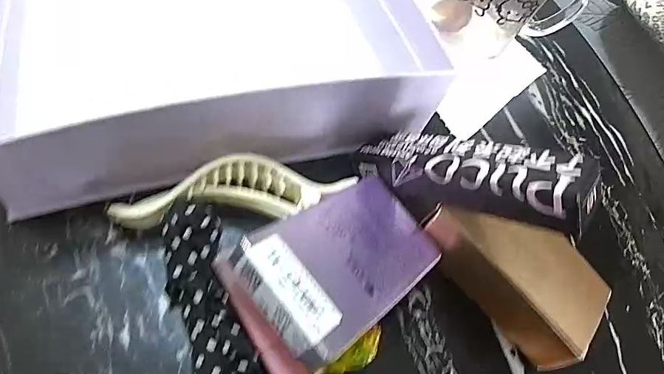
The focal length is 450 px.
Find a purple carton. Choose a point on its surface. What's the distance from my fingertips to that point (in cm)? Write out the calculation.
Where the fingertips would meet: at (268, 364), depth ≈ 13.1 cm
Purple carton: at (327, 271), depth ≈ 15.9 cm
Forward = object depth - fingertip depth = 15.9 - 13.1 = 2.8 cm
Right of the fingertips ≈ 2.1 cm
Down from the fingertips ≈ -2.6 cm
Straight-line distance = √(forward² + right² + down²) = √(2.8² + 2.1² + (-2.6)²) = 4.4 cm
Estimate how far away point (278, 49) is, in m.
0.247
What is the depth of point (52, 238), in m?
0.195
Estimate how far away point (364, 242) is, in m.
0.177
